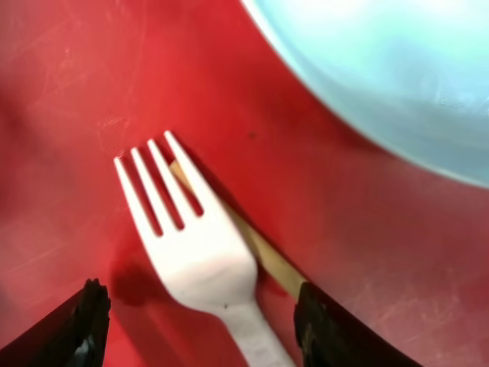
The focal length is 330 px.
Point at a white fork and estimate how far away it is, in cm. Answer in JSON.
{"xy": [201, 258], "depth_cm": 9.4}
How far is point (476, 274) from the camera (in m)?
0.108
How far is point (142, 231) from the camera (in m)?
0.096
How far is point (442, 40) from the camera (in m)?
0.086
